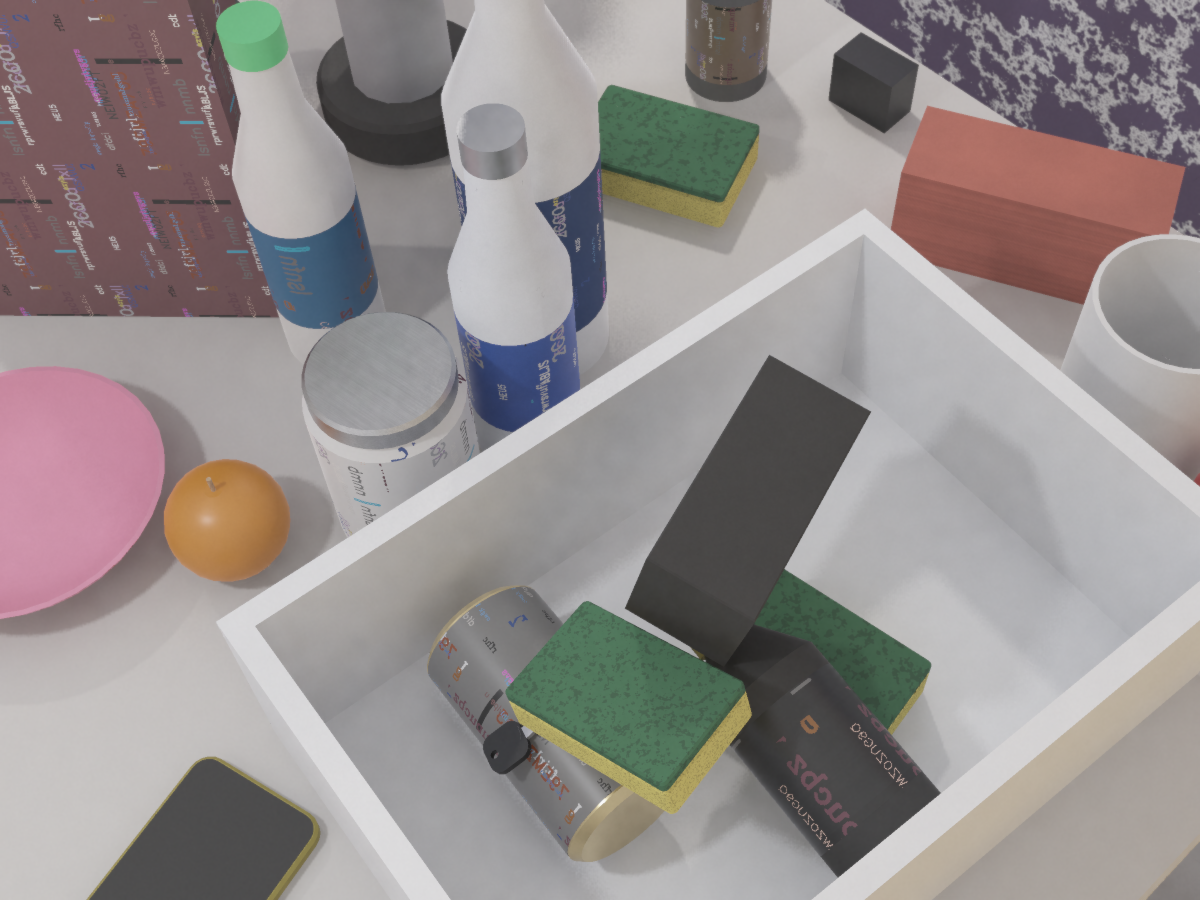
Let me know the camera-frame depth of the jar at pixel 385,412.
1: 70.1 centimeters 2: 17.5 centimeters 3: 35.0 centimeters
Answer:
1
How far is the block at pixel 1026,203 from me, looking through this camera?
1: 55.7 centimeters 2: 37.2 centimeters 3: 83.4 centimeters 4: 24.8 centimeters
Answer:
3
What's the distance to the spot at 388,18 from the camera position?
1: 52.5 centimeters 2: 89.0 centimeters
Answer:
2
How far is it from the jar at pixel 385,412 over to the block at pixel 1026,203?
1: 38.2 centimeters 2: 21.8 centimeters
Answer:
1
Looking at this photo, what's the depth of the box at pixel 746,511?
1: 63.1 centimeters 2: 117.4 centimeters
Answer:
1
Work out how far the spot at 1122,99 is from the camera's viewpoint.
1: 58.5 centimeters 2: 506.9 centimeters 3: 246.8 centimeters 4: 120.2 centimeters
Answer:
4
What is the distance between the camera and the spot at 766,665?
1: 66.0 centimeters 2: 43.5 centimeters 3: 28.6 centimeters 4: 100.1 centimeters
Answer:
1
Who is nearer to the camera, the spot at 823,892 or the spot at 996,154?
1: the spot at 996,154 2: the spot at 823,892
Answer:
2
